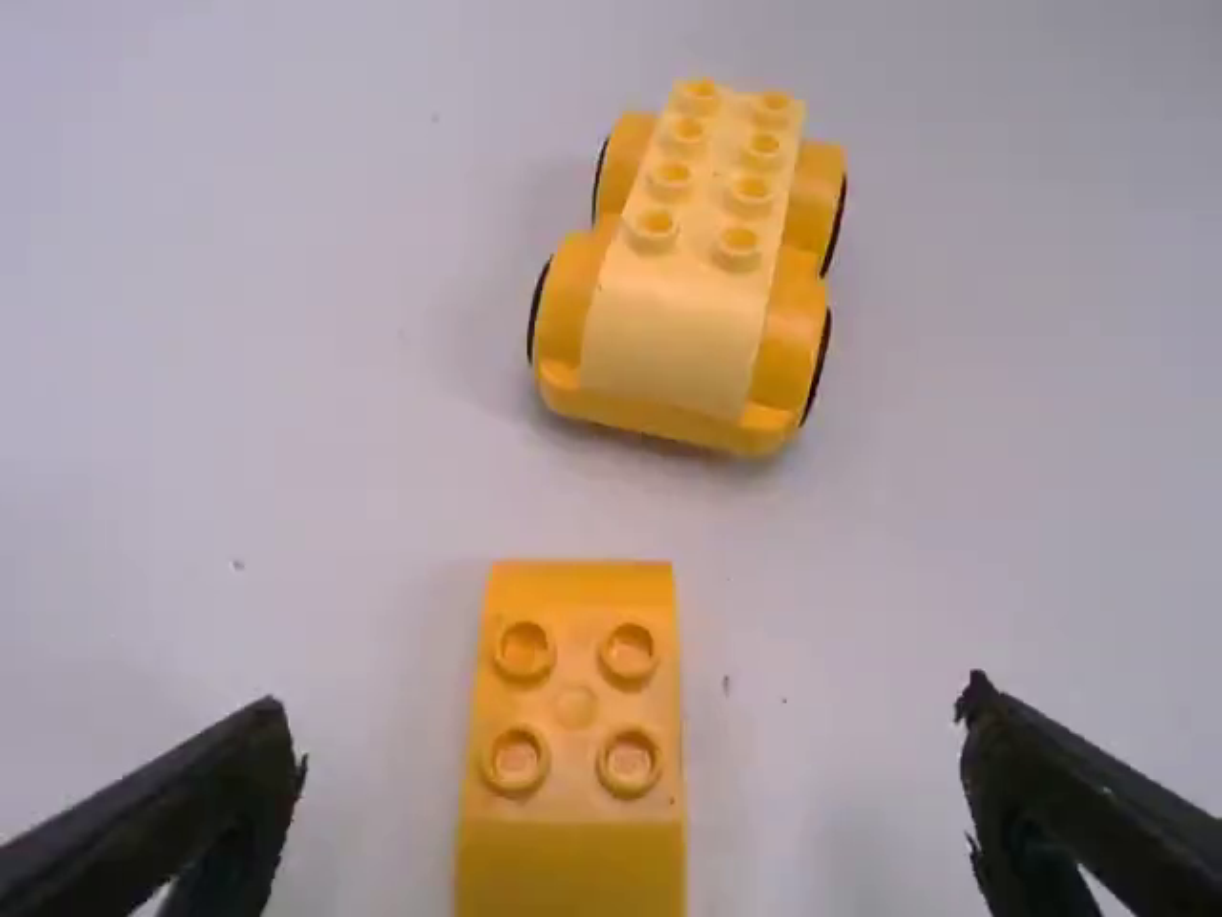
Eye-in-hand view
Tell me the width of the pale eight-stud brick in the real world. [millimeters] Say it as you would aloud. thirty-one millimetres
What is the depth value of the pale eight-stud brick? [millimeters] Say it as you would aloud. one hundred forty millimetres
